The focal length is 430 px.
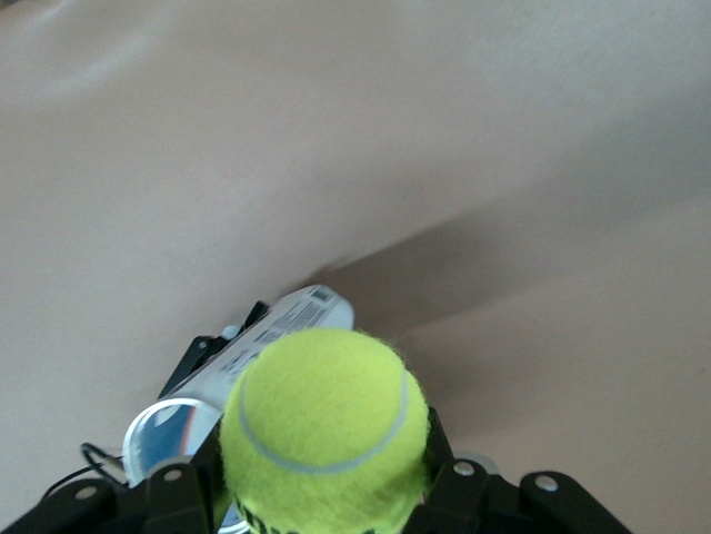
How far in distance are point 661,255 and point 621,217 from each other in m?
0.042

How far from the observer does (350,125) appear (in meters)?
0.337

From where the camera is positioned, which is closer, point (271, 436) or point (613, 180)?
point (271, 436)

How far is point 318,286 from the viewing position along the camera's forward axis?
355mm

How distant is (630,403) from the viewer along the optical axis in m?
0.362

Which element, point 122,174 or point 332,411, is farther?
point 122,174

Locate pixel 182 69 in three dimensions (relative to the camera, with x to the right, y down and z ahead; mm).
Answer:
(-143, -162, 347)

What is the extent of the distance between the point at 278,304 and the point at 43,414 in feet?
1.317

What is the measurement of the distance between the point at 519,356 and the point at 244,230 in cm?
26.4

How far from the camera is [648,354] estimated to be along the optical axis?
345 mm

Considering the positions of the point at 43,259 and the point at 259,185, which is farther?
the point at 43,259

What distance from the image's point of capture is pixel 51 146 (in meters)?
0.393

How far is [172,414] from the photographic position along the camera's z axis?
20.4 cm

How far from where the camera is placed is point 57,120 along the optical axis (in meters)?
0.383

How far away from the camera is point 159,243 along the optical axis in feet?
1.321

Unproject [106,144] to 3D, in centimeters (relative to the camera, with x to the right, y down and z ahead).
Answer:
(-22.5, -11.1, 38.1)

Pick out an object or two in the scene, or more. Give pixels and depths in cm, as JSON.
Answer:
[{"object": "ball", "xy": [326, 428], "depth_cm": 11.7}]

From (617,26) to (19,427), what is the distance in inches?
28.94
